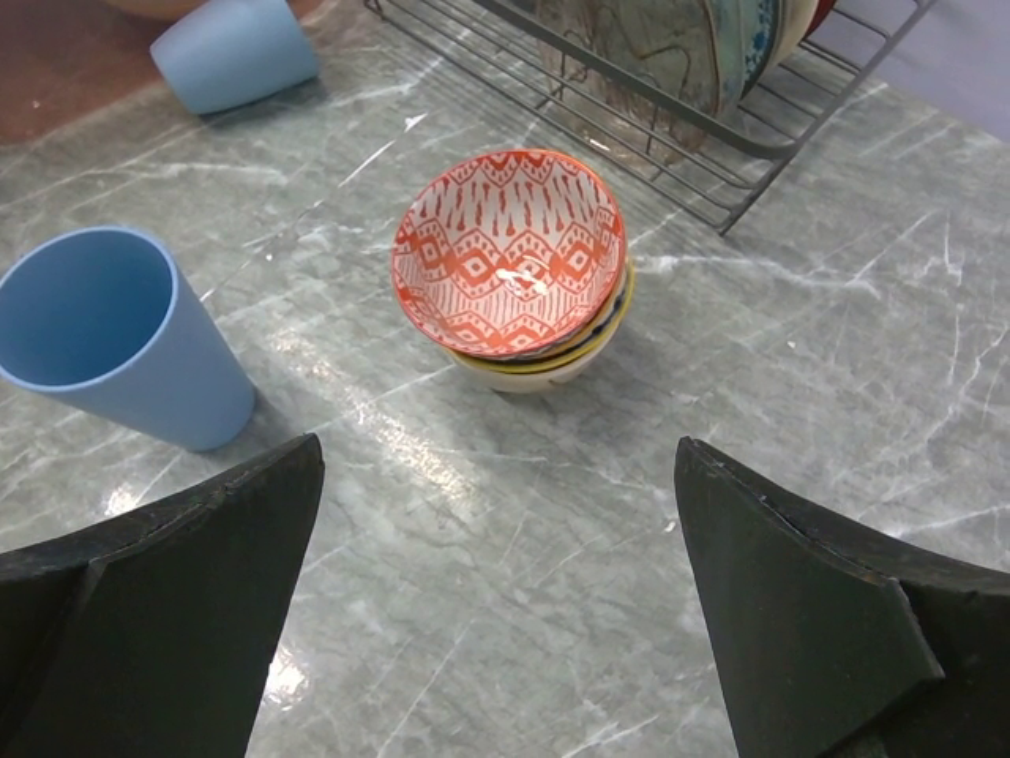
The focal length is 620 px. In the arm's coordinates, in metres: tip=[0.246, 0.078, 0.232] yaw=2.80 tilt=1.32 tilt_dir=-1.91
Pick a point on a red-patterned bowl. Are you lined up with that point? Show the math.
Red-patterned bowl: at (510, 248)
Spot straight below the gripper: (513, 580)
Gap right in the image: about -0.001 m
Gap up in the image: about 0.174 m
Image right, in the arm's axes = (cos(yaw), sin(yaw)) = (cos(2.80), sin(2.80)) = (-0.942, 0.335)
Image up, in the arm's axes = (-sin(yaw), cos(yaw)) = (-0.335, -0.942)
Move = gap right * image right + gap up * image up = -0.001 * (-0.942, 0.335) + 0.174 * (-0.335, -0.942) = (-0.057, -0.164) m
New position = tip + move = (0.246, 0.078) + (-0.057, -0.164) = (0.189, -0.086) m
Length of the move = sqrt((-0.057)^2 + (-0.164)^2) = 0.174 m
Lined up (within 0.02 m)? 0.174 >= 0.02, so no
